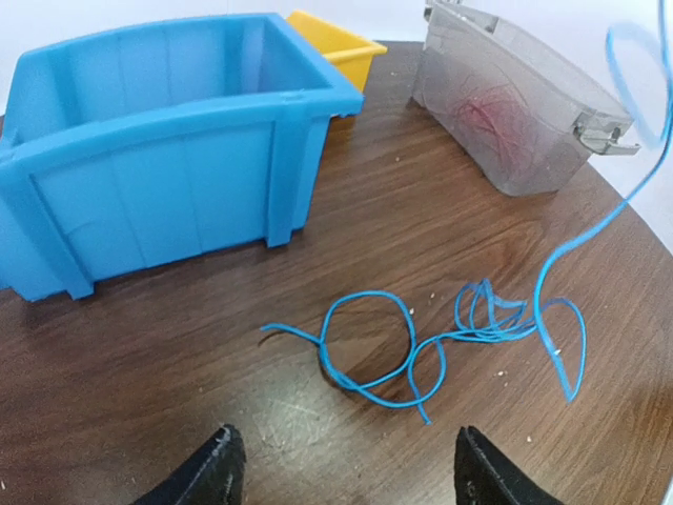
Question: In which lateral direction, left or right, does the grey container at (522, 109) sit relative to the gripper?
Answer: Right for the grey container at (522, 109).

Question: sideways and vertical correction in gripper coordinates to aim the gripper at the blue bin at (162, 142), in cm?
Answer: To center the blue bin at (162, 142) on the tool axis, the gripper moves 8.5 centimetres to the left and 7.9 centimetres up.

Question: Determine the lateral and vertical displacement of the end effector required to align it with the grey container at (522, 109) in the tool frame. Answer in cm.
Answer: To line the gripper up with the grey container at (522, 109) in its own frame, it should move 15.5 centimetres to the right and 10.0 centimetres up.

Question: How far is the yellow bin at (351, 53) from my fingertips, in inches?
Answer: Something like 12.2 inches.

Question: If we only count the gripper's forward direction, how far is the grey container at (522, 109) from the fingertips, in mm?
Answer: 241 millimetres forward.

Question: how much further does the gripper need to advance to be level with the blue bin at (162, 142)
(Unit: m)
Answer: Close to 0.085 metres.

